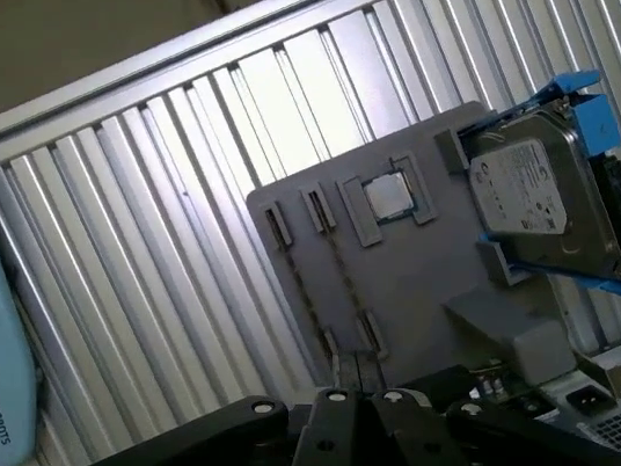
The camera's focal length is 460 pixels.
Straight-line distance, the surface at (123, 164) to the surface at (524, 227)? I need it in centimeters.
30.8 cm
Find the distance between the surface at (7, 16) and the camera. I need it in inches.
44.2 in
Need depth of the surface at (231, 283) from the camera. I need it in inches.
14.9 in
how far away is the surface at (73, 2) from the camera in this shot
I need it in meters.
1.122 m
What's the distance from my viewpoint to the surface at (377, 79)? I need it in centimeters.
36.9 cm
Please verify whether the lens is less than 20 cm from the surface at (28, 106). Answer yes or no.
no
